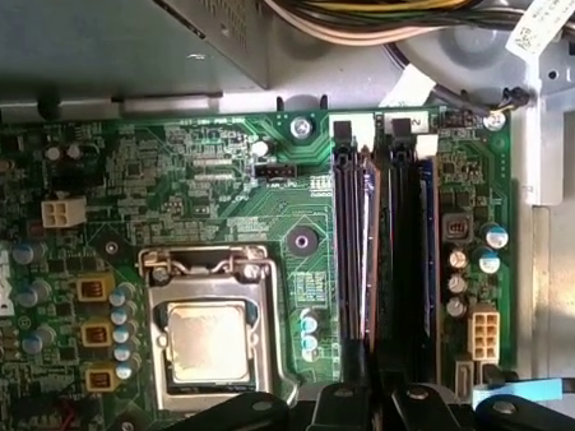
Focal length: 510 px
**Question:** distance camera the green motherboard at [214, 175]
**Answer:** 7.7 inches.

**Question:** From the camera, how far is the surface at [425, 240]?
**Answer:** 6.7 inches.

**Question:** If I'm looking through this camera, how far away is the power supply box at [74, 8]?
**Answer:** 3.2 inches.

